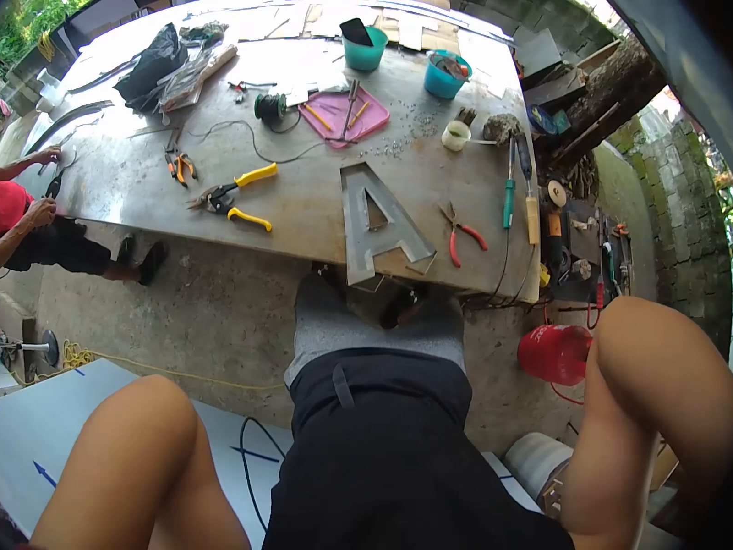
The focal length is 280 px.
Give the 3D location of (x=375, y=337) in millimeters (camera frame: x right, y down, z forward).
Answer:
(21, 141, 628)

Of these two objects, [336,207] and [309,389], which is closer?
[309,389]

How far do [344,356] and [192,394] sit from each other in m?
1.192

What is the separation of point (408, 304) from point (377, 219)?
0.751m

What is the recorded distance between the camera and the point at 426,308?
886 mm

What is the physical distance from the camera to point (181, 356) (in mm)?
1196

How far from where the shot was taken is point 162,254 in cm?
122.5

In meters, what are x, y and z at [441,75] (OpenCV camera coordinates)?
(0.210, -0.525, 0.589)

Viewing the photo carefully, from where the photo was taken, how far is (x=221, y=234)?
0.579 metres

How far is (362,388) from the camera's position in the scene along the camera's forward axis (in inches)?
18.52

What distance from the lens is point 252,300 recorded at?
1281mm

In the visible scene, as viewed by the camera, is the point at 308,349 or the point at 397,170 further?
the point at 397,170

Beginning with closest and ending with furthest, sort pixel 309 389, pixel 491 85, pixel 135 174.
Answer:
1. pixel 309 389
2. pixel 135 174
3. pixel 491 85

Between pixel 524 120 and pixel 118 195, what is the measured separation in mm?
1271

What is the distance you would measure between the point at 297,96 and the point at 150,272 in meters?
1.239

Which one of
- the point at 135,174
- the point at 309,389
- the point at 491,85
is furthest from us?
the point at 491,85

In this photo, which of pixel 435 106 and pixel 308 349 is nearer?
pixel 308 349

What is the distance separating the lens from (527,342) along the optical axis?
1.330 metres

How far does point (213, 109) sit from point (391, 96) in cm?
50.9

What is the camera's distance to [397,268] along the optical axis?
23.84 inches

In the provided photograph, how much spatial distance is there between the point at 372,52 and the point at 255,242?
2.055 ft

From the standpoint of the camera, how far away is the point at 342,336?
0.617 meters

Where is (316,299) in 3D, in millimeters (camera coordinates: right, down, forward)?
(-136, 67, 752)
